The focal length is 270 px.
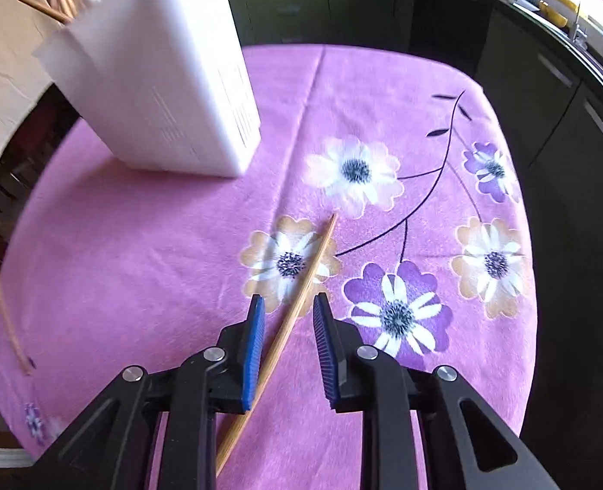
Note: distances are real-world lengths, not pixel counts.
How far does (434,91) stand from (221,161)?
0.233 m

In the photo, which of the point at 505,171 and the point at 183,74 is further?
the point at 505,171

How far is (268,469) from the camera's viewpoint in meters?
0.114

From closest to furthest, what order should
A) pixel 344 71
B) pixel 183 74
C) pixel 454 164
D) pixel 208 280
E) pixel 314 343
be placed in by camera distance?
1. pixel 183 74
2. pixel 314 343
3. pixel 208 280
4. pixel 454 164
5. pixel 344 71

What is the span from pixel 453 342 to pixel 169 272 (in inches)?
7.56

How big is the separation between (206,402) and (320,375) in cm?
9.2

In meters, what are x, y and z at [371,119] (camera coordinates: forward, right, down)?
(0.211, 0.064, -0.110)

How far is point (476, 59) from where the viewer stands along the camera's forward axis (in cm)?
60.4

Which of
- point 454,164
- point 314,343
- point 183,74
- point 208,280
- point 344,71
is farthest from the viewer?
point 344,71

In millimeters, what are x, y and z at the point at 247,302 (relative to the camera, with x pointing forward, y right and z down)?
(157, -33, 35)

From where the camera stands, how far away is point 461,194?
0.174m

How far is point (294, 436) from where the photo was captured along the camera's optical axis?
0.402 feet

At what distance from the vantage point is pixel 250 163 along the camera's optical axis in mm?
200

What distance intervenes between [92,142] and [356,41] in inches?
66.11

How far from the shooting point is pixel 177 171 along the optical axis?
0.657ft

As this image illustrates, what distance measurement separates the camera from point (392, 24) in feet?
3.756

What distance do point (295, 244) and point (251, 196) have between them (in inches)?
1.99

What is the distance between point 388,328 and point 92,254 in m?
0.240

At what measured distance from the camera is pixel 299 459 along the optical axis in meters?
0.116

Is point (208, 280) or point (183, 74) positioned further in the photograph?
point (208, 280)

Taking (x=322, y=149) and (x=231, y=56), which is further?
(x=322, y=149)

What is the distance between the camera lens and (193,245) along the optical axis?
0.175 meters

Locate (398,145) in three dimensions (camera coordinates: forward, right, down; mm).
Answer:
(196, 80, -80)
